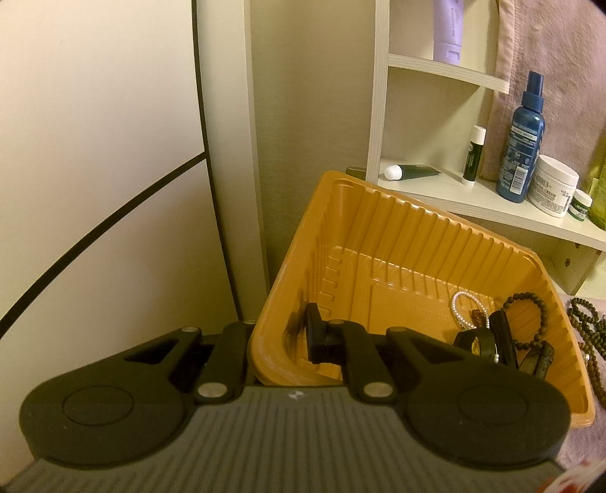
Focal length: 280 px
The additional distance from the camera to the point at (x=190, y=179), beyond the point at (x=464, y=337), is 0.14 metres.
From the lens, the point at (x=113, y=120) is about 0.19 metres away.
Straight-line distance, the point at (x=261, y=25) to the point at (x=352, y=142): 0.20 metres.
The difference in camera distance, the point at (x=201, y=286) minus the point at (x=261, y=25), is 0.12 metres.
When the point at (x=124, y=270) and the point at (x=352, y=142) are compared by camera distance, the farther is the point at (x=352, y=142).
